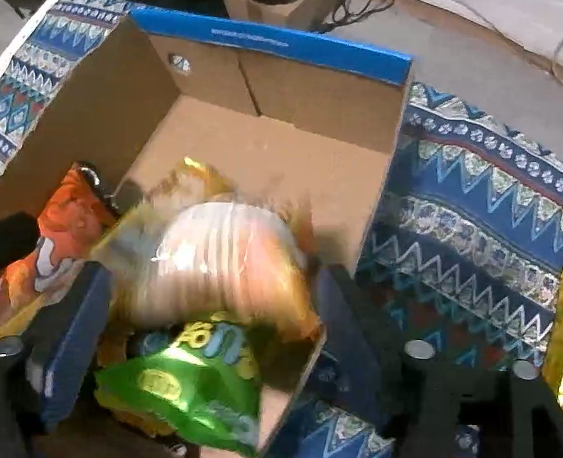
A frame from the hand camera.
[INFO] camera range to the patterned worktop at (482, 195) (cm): 26.9
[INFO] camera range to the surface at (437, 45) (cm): 75.4
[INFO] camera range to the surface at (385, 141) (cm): 28.3
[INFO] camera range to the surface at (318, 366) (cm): 25.3
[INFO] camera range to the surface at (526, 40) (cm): 67.1
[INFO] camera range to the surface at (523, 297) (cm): 25.5
